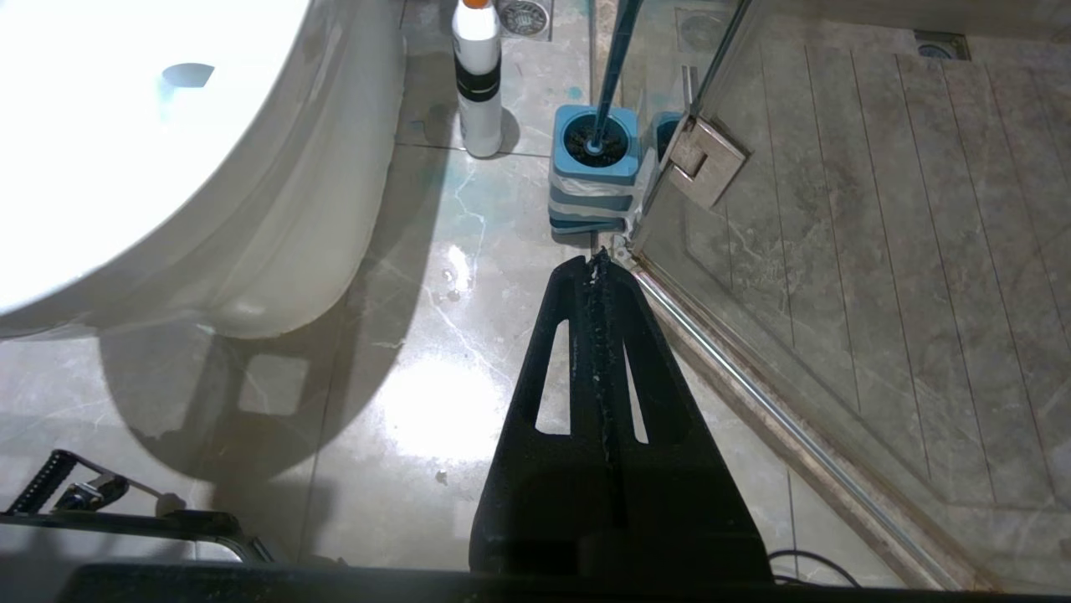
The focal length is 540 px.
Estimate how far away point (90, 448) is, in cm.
66.2
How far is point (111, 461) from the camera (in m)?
0.66
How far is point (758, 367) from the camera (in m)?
0.66
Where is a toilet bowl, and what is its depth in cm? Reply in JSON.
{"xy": [273, 110], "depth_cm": 38.5}
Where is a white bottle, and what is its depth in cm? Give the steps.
Location: (478, 44)
Endpoints: (456, 79), (500, 77)
Span in pixels = sqrt((500 - 456)^2 + (79 - 77)^2) = 44 px
Physical span ≈ 5.4 cm
Depth = focal length * physical span / span in pixels = 540 * 5.4 / 44 = 66.3 cm
